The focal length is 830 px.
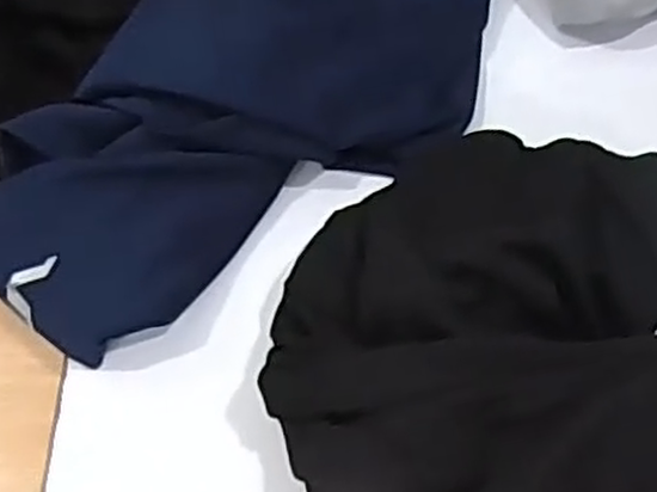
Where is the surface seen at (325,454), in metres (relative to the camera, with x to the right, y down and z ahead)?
(0.000, 0.109, 0.451)

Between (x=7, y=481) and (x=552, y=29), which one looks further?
(x=552, y=29)

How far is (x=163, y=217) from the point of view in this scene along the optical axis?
53.7 centimetres

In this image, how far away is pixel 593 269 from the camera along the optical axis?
1.477 feet

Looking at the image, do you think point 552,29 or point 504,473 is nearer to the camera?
point 504,473

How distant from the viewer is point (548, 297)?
0.441 metres

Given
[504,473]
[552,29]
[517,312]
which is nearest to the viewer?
[504,473]

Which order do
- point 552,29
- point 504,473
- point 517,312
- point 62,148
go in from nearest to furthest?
point 504,473 < point 517,312 < point 62,148 < point 552,29

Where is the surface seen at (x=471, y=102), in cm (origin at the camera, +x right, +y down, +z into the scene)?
(10.2, -10.3, 58.2)

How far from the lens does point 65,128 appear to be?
1.806 feet

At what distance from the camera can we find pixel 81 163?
1.769ft

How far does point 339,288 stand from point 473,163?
108 mm

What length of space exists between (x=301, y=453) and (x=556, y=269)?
0.168m

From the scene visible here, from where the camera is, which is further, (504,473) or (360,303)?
(360,303)

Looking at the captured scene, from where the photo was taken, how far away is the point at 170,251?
536mm

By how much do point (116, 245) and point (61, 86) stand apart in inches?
5.44

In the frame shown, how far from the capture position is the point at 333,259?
0.499 m

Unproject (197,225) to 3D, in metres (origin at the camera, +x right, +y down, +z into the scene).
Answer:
(-0.081, -0.014, 0.539)

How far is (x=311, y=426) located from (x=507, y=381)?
0.416ft

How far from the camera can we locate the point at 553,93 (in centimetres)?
58.9

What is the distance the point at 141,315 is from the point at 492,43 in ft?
1.031

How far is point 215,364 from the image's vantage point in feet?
1.692

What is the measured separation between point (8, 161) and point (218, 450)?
0.764ft
